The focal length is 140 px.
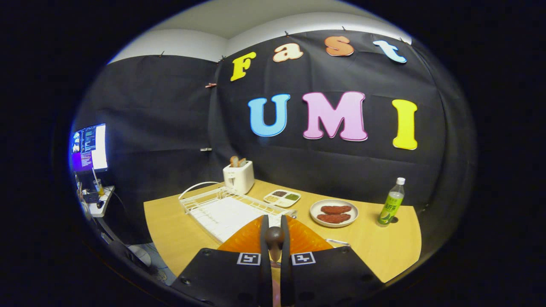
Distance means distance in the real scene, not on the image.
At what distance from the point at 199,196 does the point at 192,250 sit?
29.3 cm

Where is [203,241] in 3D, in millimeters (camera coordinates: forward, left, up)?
(327, 236, -302)

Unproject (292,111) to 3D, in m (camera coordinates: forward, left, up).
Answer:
(0.747, -0.089, 0.307)

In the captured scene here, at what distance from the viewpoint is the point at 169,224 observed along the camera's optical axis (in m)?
0.369

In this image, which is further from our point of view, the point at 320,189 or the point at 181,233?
the point at 320,189

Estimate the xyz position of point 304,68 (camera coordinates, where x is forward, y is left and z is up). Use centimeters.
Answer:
(65.2, -16.5, 62.4)

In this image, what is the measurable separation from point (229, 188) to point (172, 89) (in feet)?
3.346

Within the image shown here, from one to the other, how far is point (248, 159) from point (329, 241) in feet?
2.590

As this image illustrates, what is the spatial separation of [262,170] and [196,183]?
60.2 centimetres

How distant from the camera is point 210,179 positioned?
1.128m

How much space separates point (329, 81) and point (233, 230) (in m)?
0.901

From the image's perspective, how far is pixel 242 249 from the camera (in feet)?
0.249

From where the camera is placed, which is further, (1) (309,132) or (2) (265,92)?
(2) (265,92)

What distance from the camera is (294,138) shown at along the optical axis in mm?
773

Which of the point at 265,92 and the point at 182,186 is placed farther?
the point at 182,186

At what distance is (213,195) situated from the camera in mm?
657

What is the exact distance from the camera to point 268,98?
80.6 cm

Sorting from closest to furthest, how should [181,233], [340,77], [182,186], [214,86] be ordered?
1. [181,233]
2. [340,77]
3. [182,186]
4. [214,86]

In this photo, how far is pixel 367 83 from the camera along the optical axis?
0.513 meters

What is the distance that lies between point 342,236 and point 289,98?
2.635ft

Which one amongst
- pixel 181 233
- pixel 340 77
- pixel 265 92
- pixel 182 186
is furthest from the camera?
pixel 182 186

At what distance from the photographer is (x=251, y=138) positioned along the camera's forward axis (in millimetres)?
921

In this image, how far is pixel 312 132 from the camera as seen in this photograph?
71.4 centimetres
